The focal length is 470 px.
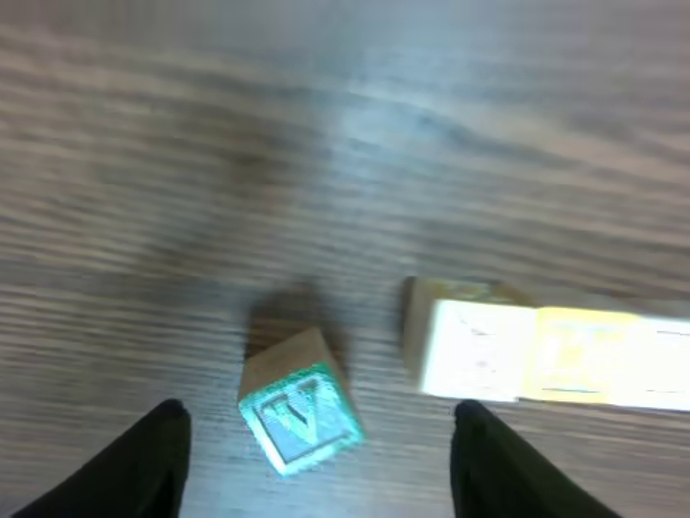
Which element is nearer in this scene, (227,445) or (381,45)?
(381,45)

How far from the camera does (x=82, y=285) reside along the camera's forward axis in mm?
152

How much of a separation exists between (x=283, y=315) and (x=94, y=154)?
0.082 m

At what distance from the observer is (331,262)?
16.1 cm

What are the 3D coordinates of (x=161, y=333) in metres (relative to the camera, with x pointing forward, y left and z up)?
(0.158, 0.064, -0.026)

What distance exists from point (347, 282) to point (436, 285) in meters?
0.030

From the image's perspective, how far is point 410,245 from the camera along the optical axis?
163 millimetres

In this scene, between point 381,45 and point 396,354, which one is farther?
point 396,354

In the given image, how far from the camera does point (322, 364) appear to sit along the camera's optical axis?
131 mm

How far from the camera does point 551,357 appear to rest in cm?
14.4

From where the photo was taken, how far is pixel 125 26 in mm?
138

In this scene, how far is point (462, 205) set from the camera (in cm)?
16.3

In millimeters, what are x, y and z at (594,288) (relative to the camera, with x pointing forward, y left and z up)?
(175, -90, -11)

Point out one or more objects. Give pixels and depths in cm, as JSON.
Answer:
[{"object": "green-faced block", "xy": [301, 407], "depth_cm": 12.9}]

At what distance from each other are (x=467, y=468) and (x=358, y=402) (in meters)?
0.089

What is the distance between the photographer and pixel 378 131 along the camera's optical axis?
0.507 ft

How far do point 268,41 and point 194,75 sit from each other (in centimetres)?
2.5
